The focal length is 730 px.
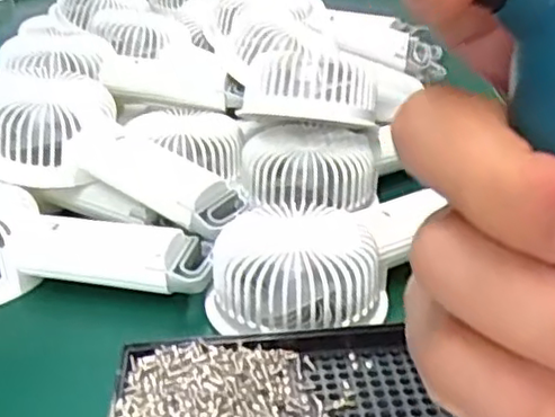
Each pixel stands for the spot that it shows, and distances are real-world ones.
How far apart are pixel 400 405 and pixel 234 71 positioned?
286mm

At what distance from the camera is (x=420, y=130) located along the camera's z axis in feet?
0.487

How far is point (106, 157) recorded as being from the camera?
16.01 inches

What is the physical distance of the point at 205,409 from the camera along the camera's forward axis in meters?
0.274

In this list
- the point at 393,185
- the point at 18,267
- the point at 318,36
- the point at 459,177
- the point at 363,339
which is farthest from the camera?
the point at 318,36

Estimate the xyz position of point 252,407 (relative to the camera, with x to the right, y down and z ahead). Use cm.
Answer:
(-1.0, 7.7, 28.5)

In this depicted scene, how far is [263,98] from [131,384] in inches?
7.81

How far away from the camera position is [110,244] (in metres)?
0.377

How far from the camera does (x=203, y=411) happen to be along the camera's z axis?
273 mm

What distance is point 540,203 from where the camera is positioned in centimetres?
13.1

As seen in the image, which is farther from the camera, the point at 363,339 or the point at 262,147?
the point at 262,147

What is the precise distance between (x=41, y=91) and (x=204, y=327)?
173 millimetres

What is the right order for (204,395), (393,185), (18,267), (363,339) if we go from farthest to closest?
1. (393,185)
2. (18,267)
3. (363,339)
4. (204,395)

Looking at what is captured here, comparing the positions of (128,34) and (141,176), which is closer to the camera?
(141,176)

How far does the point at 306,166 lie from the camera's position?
432 millimetres

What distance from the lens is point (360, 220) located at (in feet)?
1.228

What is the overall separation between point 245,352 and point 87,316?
0.353 ft

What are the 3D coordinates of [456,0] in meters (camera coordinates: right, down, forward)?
(0.034, -0.040, 0.140)

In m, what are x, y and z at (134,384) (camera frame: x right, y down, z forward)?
(-0.057, 0.070, 0.291)

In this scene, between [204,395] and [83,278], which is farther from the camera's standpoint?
[83,278]

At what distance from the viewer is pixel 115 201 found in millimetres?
421

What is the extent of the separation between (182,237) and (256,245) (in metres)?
0.047

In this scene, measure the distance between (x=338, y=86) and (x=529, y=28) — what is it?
0.967 ft
